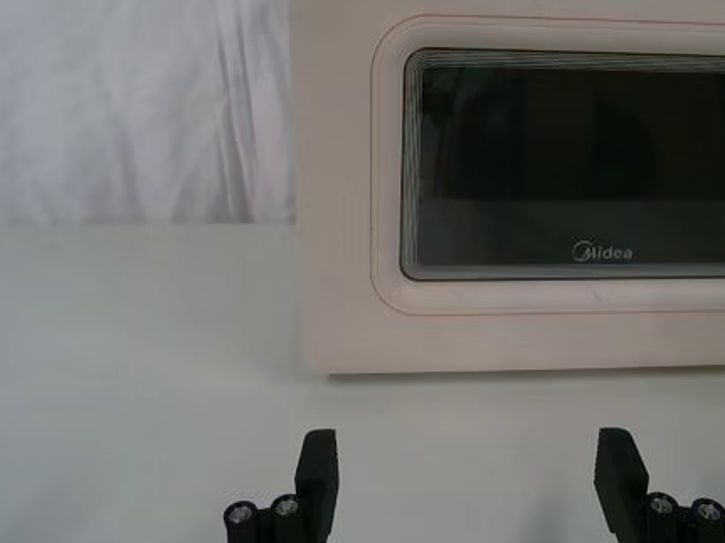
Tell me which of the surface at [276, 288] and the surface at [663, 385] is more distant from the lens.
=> The surface at [276, 288].
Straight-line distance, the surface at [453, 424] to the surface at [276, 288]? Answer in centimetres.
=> ~20 centimetres.
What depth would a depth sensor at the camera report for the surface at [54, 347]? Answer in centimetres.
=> ~47 centimetres.
